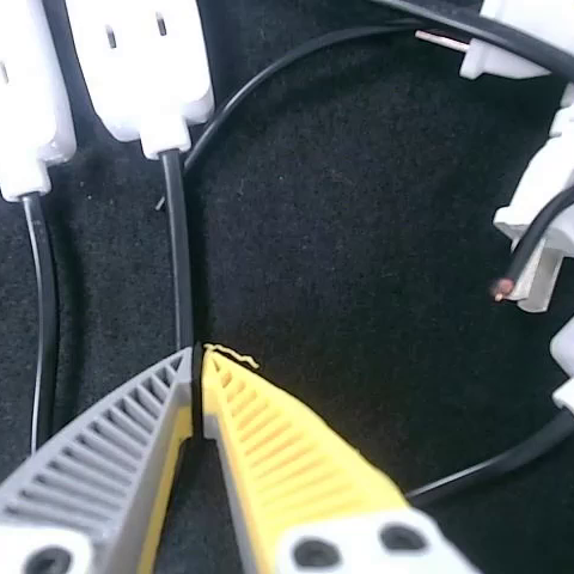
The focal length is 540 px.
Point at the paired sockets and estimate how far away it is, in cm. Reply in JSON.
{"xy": [146, 60], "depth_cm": 12.4}
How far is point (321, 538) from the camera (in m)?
0.07
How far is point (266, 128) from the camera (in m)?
0.14
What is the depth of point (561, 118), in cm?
12.6
